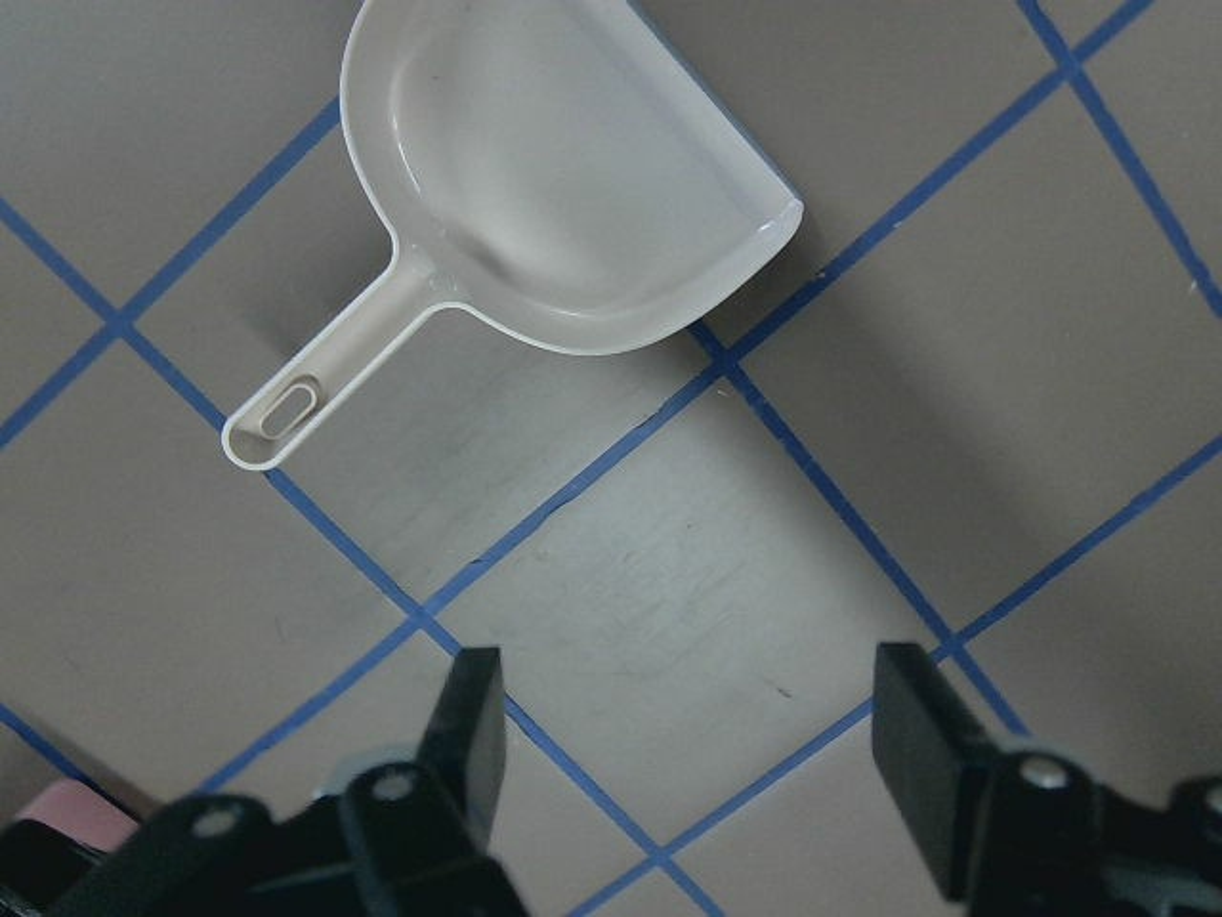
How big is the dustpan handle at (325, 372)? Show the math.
Physical span ≈ 12.9 cm
Endpoints: (233, 461), (432, 271)
Span in pixels = √((432 - 233)² + (461 - 271)²) = 275 px
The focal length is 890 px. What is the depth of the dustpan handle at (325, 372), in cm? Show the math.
Depth = focal length × physical span / span in pixels = 890 × 12.9 / 275 = 41.7 cm
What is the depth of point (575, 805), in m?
0.589
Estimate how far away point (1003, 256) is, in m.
0.504
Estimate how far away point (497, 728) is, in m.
0.155
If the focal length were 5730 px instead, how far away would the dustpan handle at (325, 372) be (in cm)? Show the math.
Depth = focal length × physical span / span in pixels = 5730 × 12.9 / 275 = 268.8 cm
